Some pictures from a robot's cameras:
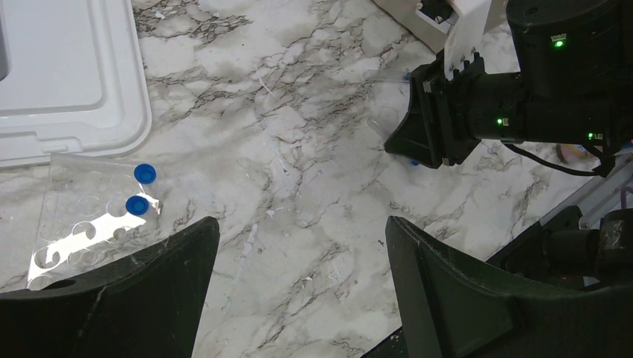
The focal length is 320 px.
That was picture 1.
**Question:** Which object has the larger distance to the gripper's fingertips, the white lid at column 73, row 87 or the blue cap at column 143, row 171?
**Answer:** the white lid

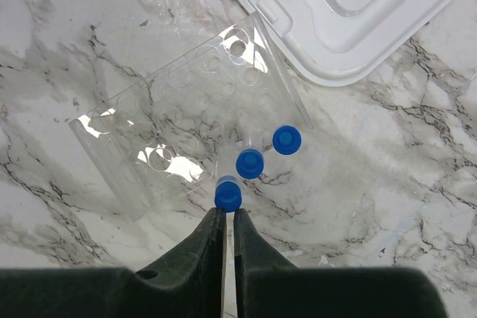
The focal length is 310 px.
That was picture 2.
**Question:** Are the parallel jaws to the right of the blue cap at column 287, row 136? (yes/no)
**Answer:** no

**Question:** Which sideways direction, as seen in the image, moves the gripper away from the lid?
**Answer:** left

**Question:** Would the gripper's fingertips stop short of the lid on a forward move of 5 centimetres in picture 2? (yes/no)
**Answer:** yes

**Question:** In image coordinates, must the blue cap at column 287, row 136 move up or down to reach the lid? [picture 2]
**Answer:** up

